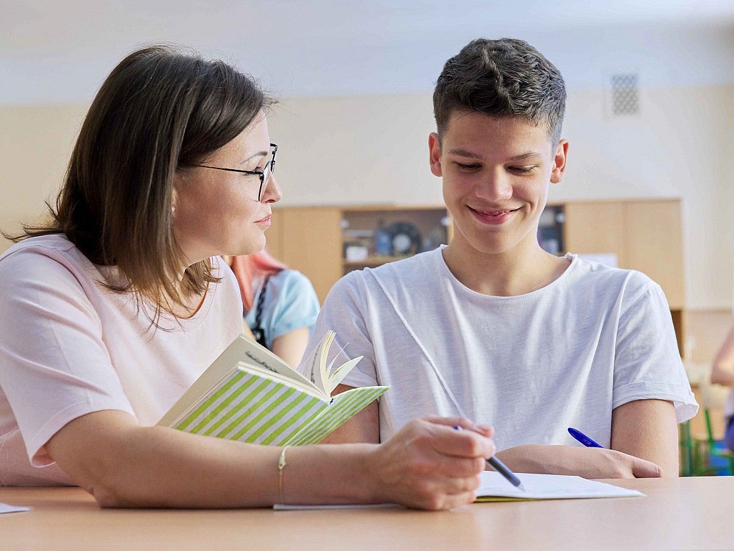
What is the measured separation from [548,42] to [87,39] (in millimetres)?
3829

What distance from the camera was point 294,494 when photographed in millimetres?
944

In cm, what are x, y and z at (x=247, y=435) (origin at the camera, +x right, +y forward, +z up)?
(-14, 106, -19)

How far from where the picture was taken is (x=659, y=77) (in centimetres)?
750

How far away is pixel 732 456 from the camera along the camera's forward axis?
15.9 feet

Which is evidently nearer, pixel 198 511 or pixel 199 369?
pixel 198 511

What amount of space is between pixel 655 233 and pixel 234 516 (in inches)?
266

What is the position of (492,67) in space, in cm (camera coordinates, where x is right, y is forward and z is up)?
(21, 152, 35)

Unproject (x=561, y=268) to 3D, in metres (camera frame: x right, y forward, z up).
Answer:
(0.36, 1.65, 0.01)

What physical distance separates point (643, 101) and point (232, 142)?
6.77 metres

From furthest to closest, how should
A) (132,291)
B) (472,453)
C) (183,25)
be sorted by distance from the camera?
(183,25)
(132,291)
(472,453)

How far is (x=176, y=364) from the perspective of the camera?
1.32 m

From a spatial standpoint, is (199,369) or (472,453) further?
(199,369)

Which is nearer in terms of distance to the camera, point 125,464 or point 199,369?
point 125,464

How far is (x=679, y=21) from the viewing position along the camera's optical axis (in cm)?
721

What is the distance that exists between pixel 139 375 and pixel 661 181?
688 cm

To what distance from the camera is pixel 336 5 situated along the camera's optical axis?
685 cm

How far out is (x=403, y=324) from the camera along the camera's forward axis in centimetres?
158

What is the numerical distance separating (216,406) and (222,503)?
0.11m

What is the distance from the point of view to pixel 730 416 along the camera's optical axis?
5.04 metres

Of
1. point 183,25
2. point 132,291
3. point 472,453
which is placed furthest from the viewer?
point 183,25

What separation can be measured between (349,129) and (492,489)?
691 centimetres

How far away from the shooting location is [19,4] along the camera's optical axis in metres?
6.58
